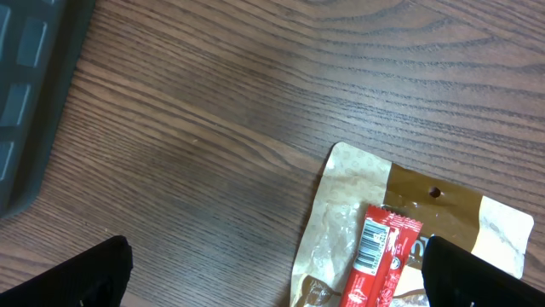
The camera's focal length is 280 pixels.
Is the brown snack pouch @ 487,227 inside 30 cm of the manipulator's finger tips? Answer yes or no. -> Yes.
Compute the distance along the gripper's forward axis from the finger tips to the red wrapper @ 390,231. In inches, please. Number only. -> 2.4
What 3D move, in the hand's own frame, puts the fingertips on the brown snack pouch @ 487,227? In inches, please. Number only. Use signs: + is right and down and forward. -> [5.9, 2.2, 3.1]
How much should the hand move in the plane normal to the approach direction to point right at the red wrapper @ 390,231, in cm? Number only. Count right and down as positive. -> [7.3, 4.6]
